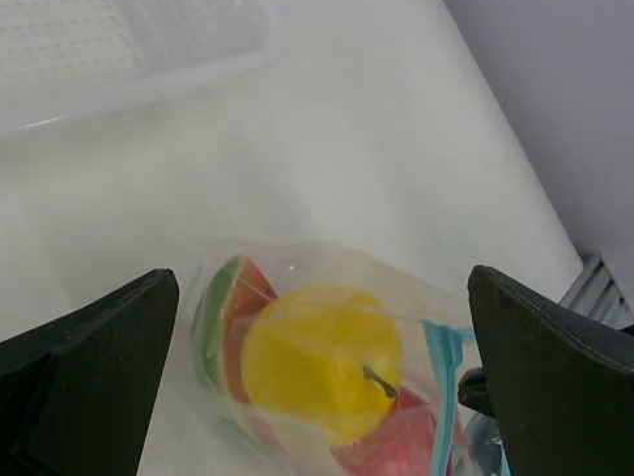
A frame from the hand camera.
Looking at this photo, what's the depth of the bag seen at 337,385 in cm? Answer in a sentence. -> Measured from the camera, the bag seen at 337,385 is 24.3 centimetres away.
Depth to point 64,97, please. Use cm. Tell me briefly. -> Measured from the camera, point 64,97 is 22.0 centimetres away.
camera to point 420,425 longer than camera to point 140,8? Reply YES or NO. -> NO
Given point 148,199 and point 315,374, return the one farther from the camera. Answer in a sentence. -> Checking point 148,199 against point 315,374, the farther from the camera turns out to be point 148,199.
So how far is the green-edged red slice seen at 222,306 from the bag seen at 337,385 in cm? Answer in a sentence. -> Taking depth into account, the green-edged red slice seen at 222,306 and the bag seen at 337,385 are 7.8 centimetres apart.
